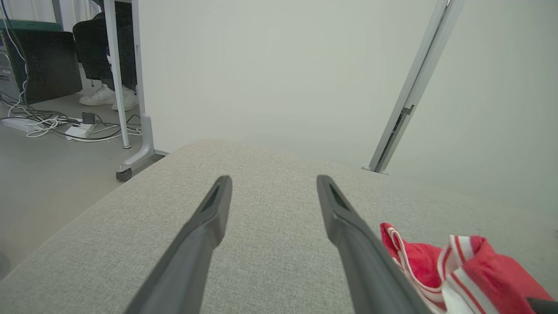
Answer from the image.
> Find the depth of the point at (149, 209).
Depth: 27.8 cm.
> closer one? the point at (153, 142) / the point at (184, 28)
The point at (184, 28) is nearer the lens.
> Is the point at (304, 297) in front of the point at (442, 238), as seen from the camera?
Yes.
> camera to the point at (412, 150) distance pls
Depth: 78.5 cm.
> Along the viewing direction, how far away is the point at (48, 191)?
About 74.8 cm.
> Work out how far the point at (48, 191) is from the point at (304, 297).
Somewhere around 103.3 cm.
